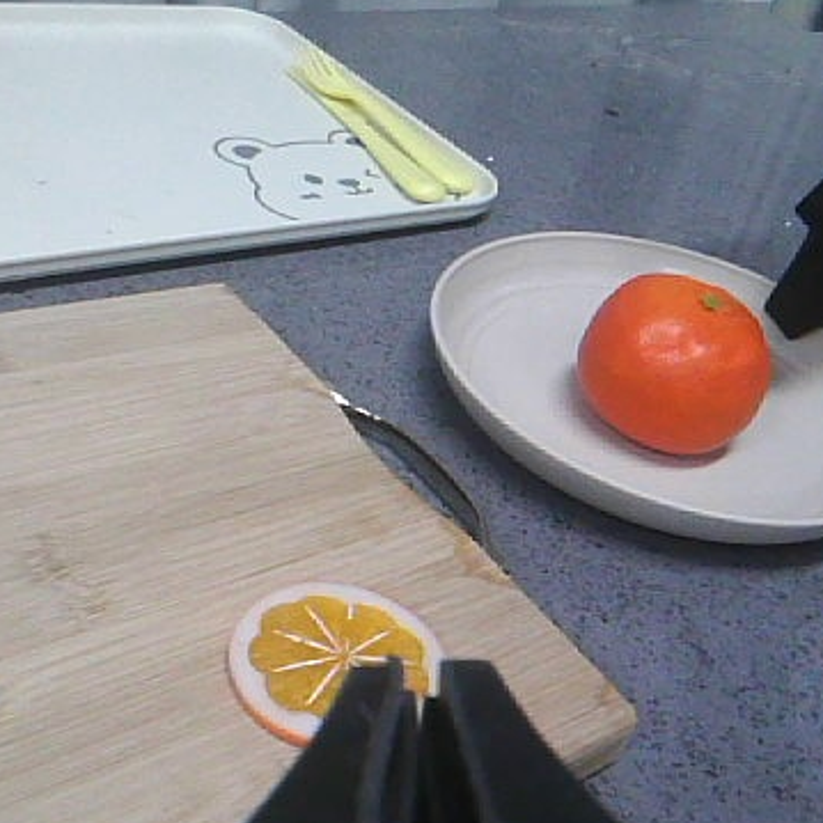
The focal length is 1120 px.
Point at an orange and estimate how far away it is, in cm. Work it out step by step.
Position in the image: (675, 365)
Edge pixels: (591, 321), (760, 405)
Apparent span = sqrt((760 - 591)^2 + (405 - 321)^2) = 189 px
Physical span ≈ 7.0 cm
Distance from the camera = focal length * physical span / apparent span = 1120 * 7.0 / 189 = 41.5 cm
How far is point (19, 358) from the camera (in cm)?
37.6
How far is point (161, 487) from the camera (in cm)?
34.1
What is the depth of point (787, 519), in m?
0.416
